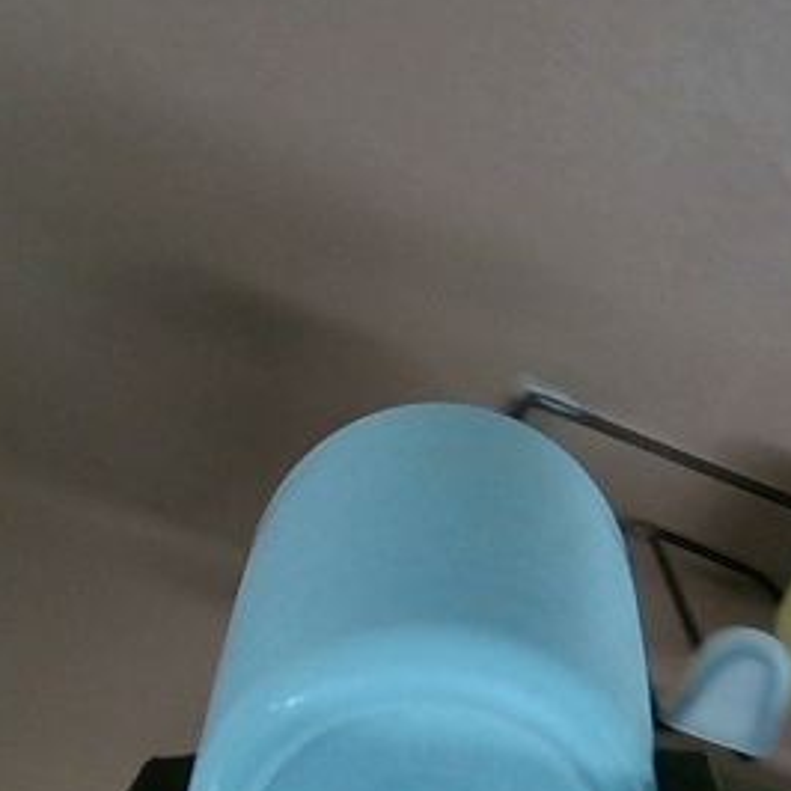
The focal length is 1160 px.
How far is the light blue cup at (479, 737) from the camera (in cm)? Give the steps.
True span ≈ 5.5 cm
Opposite edges: (203, 737), (649, 737)
Span in the image = 649 − 203 = 446 px
Distance = focal length × true span / span in the image = 1160 × 5.5 / 446 = 14.3 cm
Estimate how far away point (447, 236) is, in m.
0.364
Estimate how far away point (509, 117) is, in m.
0.357
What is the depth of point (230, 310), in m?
0.367
